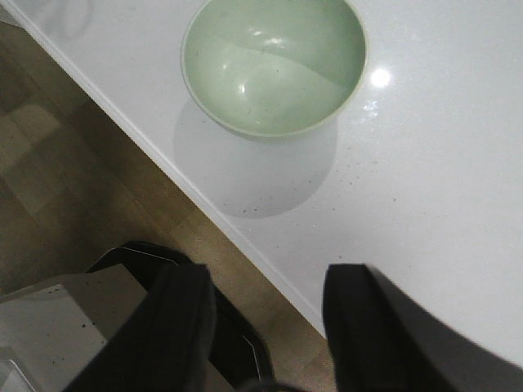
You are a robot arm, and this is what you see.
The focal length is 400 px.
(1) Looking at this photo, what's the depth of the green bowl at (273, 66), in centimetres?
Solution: Its depth is about 33.5 centimetres.
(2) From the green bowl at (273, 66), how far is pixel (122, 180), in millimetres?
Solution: 1024 millimetres or so.
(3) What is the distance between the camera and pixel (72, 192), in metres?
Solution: I'd estimate 1.261 metres.
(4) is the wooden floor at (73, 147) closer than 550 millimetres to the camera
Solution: No.
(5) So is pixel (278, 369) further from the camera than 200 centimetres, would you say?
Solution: No.
